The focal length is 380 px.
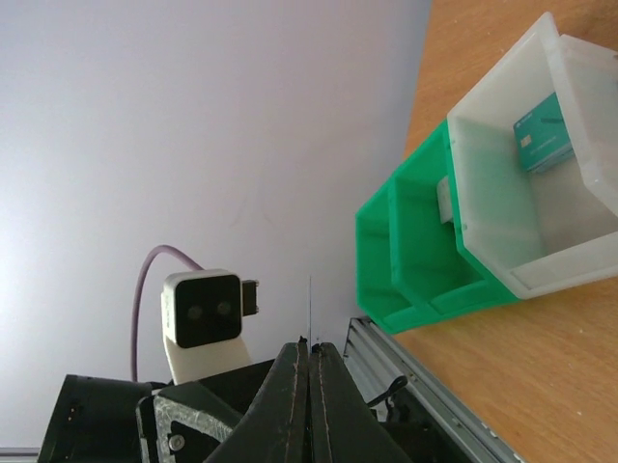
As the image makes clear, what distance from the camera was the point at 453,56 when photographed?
0.526 m

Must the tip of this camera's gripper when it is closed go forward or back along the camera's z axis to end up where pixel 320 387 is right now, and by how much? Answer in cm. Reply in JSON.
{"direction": "back", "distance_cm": 2.4}

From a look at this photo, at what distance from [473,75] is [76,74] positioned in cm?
56.2

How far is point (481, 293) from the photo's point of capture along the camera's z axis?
0.344 meters

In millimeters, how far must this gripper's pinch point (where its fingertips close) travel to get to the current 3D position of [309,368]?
16

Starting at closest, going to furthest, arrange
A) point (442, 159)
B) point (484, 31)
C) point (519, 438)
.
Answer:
1. point (519, 438)
2. point (442, 159)
3. point (484, 31)

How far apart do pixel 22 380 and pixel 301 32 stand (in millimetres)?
742

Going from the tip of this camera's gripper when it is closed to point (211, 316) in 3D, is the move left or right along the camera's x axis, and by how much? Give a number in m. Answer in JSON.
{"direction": "left", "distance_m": 0.057}

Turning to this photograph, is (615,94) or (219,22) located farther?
(219,22)

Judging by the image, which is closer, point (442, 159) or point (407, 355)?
point (442, 159)

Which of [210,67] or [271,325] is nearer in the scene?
[210,67]

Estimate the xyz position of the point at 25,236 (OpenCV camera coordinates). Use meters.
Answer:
(-0.433, 0.012, 0.580)

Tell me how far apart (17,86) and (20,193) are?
0.155 meters

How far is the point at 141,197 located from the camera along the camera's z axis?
2.018ft

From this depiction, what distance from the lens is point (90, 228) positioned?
1.971 ft

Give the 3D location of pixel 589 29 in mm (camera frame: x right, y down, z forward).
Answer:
(242, -171, 321)

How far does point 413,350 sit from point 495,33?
0.412 m

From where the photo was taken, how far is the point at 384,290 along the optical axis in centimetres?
53.2

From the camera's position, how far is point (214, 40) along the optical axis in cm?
60.9

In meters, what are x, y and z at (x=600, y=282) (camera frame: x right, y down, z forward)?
(0.220, 0.040, 0.281)

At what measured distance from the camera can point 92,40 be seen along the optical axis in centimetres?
56.0

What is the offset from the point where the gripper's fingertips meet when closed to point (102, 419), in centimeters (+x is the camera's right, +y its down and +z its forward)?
(-13.2, 9.0, 14.8)

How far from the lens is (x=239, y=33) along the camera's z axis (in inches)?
24.33

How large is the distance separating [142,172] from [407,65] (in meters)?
0.496

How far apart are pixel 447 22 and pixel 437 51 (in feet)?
0.133

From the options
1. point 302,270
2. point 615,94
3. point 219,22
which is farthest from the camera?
point 302,270

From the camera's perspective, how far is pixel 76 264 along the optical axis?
606 mm
